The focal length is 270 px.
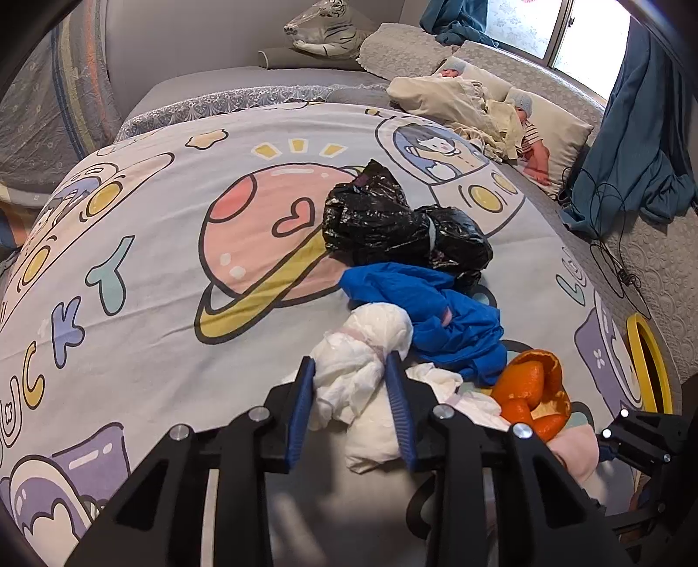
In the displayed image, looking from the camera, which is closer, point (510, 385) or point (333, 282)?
point (510, 385)

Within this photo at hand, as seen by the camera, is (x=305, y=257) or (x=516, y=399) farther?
(x=305, y=257)

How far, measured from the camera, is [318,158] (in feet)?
0.829

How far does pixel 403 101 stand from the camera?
0.778 m

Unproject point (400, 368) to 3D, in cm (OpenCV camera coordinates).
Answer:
(2.1, 2.9, 10.5)

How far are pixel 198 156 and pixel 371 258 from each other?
225 mm

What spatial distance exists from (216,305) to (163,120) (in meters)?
1.118

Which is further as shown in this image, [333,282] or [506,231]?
[506,231]

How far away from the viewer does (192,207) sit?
18.6cm

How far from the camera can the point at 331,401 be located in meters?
0.107

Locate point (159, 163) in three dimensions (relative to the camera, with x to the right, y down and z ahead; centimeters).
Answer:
(-21.1, -14.8, 21.5)

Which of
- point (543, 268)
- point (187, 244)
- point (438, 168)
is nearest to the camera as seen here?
point (187, 244)

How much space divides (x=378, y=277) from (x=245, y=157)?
0.201m

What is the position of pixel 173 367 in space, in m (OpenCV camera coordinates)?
(-0.096, 0.039, 0.120)

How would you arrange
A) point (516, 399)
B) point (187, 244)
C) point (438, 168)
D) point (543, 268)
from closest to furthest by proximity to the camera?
1. point (516, 399)
2. point (187, 244)
3. point (543, 268)
4. point (438, 168)

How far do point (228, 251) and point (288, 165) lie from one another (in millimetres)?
121

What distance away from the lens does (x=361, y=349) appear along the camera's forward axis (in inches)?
4.63

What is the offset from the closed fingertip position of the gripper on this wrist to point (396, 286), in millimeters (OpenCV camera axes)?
(26, -40, 14)

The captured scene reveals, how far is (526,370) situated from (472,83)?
112.9 cm

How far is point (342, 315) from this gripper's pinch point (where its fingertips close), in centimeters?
3.6

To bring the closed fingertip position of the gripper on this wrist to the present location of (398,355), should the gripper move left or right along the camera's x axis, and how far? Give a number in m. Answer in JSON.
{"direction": "right", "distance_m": 0.022}

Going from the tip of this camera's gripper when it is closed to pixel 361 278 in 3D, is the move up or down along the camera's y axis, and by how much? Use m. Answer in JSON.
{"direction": "up", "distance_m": 0.045}

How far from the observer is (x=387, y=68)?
1.272 meters

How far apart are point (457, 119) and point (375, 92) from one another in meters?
0.430

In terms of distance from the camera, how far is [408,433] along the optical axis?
2.92 inches

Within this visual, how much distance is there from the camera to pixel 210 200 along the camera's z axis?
0.635 feet

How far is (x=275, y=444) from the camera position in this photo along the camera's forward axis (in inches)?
2.66
